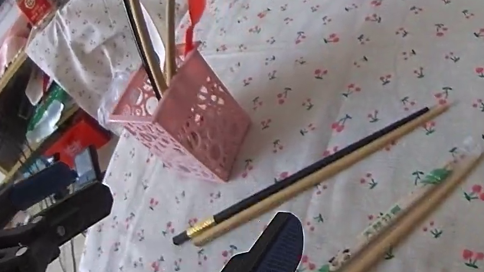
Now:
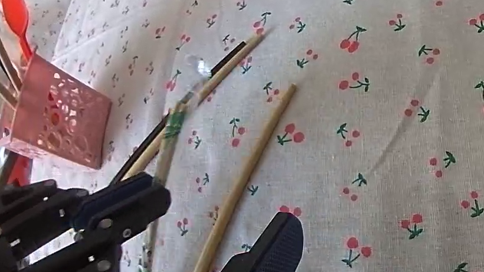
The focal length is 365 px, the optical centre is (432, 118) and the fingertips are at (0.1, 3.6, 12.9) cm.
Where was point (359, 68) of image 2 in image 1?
out of view
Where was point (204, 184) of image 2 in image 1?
[379, 222]
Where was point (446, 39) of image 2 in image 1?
out of view
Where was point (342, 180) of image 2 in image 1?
out of view
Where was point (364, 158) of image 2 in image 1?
out of view
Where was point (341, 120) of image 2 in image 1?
out of view
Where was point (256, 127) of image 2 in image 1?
[441, 181]
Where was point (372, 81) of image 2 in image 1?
out of view
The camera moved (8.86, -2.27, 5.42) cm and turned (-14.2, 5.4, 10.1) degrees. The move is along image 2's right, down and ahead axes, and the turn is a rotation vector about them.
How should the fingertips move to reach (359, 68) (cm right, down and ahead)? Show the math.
Match in image 1: out of view, so can't triangulate
Depth ≈ 19.7 cm
Right of the camera ≈ -4.1 cm
Down from the camera ≈ -2.8 cm
From the fingertips = (right, down, depth) − fingertips = (-4.1, -2.8, 19.7) − (0.1, 3.6, 12.9) = (-4.2, -6.4, 6.8) cm
Would the fingertips close on that exact spot? no
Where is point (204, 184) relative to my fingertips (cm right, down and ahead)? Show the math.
Match in image 1: (379, 222)
Lens distortion: too large to triangulate
Depth ≈ 18.9 cm
Right of the camera ≈ -14.0 cm
Down from the camera ≈ 4.1 cm
From the fingertips = (right, down, depth) − fingertips = (-14.0, 4.1, 18.9) − (0.1, 3.6, 12.9) = (-14.1, 0.5, 6.0) cm
Would the fingertips close on that exact spot? no
